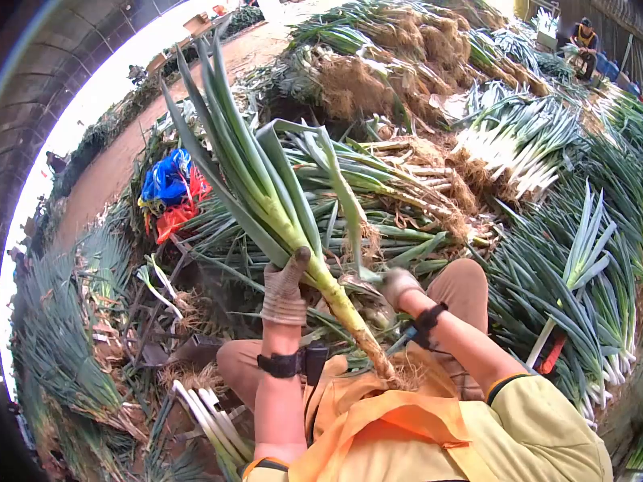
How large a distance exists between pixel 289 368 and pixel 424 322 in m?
0.254

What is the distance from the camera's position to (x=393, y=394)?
0.280 m

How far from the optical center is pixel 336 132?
50.35 inches

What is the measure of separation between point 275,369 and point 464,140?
1.328 meters

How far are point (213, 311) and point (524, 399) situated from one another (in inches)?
48.85

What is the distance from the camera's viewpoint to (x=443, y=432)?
0.525ft

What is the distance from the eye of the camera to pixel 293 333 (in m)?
0.348

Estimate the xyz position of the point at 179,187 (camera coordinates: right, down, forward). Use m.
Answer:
(-0.694, -0.259, 1.045)

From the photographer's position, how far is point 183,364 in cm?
74.2

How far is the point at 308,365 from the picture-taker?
1.115ft

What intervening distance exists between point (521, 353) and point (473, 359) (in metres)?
0.330

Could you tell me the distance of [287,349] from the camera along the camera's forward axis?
0.333 metres

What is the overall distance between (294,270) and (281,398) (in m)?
0.187

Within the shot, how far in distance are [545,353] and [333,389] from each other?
1.912 ft

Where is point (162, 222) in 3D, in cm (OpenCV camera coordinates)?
(-79.4, -9.7, 104.6)

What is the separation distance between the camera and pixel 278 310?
12.57 inches

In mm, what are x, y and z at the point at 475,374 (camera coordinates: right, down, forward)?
(245, 216, 299)

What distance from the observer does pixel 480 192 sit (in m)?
1.038
